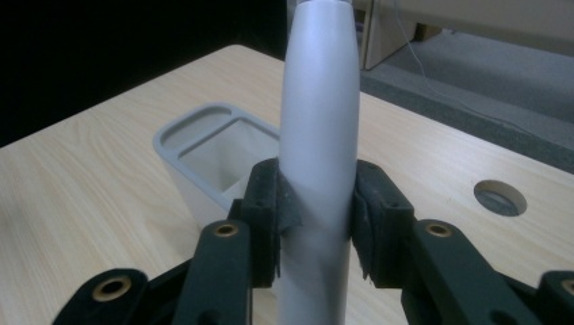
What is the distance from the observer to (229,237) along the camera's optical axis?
6.7 cm

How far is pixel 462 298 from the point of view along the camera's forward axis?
0.163 ft

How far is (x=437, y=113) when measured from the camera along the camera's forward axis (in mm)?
1545

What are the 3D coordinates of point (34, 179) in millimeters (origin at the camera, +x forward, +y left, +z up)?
(368, 317, -20)

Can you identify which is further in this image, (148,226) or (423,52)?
(423,52)

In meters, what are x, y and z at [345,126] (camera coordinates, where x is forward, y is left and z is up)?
(0.087, -0.018, 0.011)

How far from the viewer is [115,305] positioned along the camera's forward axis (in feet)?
0.173

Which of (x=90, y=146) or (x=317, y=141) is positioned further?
(x=90, y=146)

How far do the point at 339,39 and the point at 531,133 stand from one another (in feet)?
5.821

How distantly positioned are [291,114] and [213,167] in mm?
211

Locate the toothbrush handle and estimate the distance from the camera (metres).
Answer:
(318, 142), 0.086 metres

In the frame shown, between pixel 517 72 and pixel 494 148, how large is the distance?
75.00 inches

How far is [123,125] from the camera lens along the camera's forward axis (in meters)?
0.439

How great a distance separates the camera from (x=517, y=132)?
4.657ft

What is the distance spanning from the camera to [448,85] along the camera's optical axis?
1712 millimetres

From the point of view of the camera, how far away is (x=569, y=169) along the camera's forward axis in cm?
124.0

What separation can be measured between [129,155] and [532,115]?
1.864 meters

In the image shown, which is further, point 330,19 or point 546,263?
point 546,263
